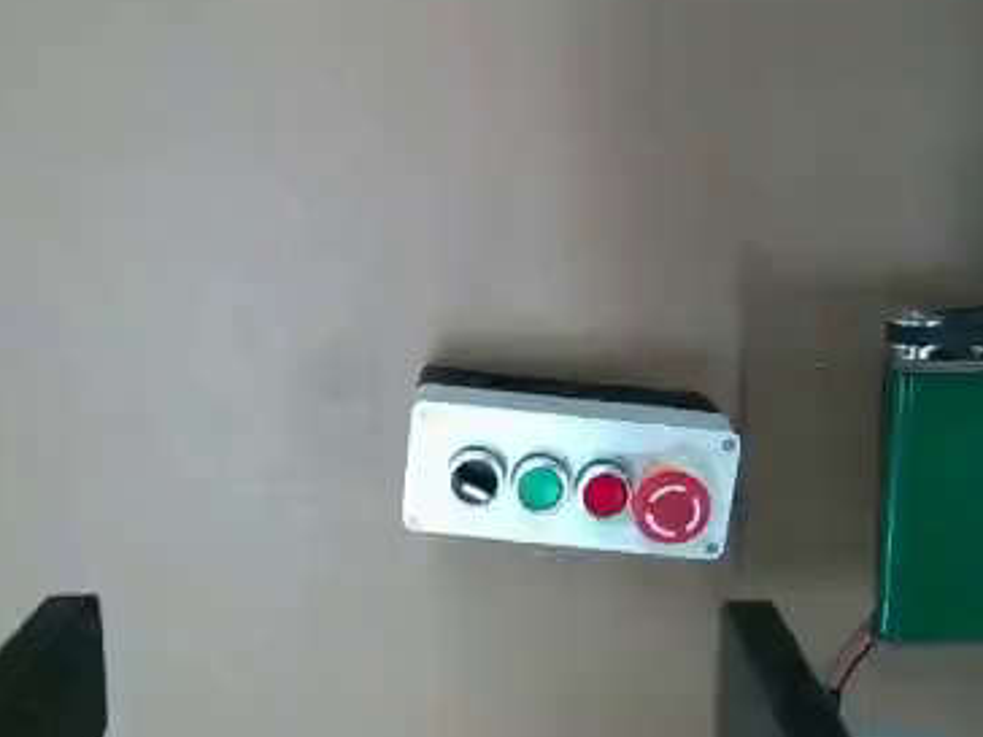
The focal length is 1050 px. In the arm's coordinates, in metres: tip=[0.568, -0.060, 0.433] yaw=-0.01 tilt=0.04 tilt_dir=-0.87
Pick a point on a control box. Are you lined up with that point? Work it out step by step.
Control box: pixel (538, 462)
Going straight down, the gripper lands at: (452, 246)
Error right in the image: about 0.043 m
Error up in the image: about -0.102 m
Image right, in the arm's axes = (cos(yaw), sin(yaw)) = (cos(-0.01), sin(-0.01)) = (1.000, -0.010)
Image up, in the arm's axes = (-sin(yaw), cos(yaw)) = (0.010, 1.000)
Move = error right * image right + error up * image up = 0.043 * (1.000, -0.010) + (-0.102) * (0.010, 1.000) = (0.042, -0.102) m
New position = tip + move = (0.568, -0.060) + (0.042, -0.102) = (0.610, -0.162) m
Length of the move = sqrt(0.042^2 + (-0.102)^2) = 0.110 m
Lined up (within 0.02 m)? 0.110 >= 0.02, so no
